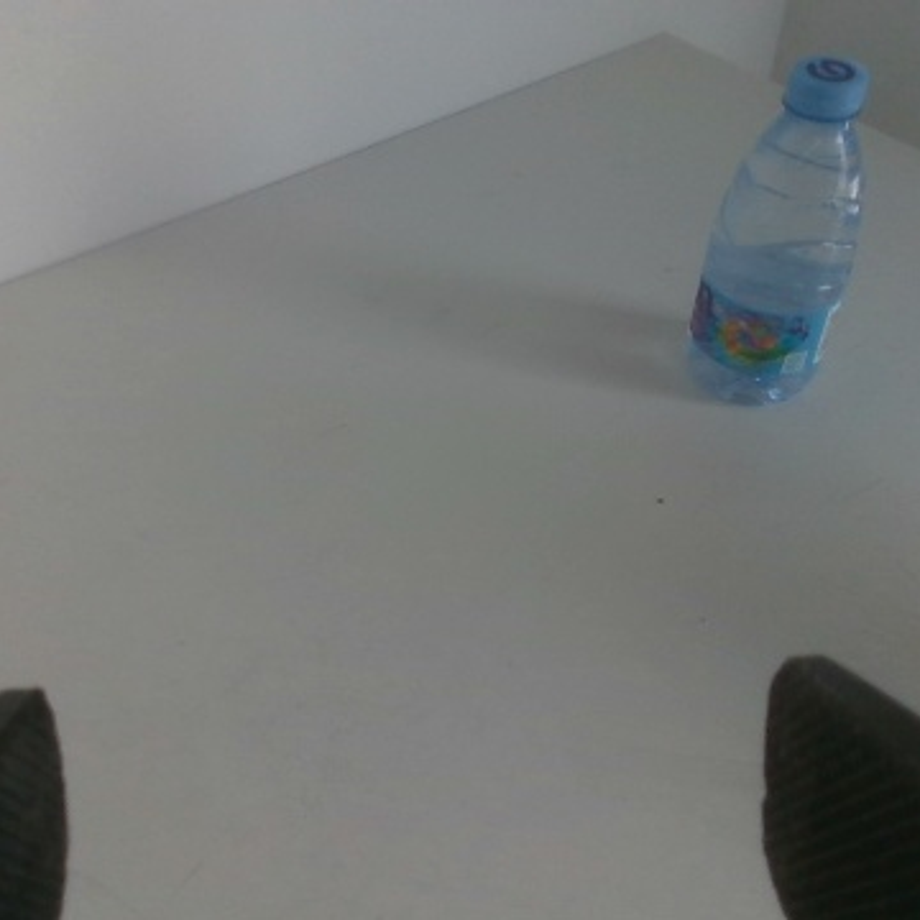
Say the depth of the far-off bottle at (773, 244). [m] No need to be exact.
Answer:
about 0.51 meters
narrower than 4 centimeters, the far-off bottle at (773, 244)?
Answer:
no
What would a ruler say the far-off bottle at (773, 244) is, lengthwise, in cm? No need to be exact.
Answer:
about 17 centimeters
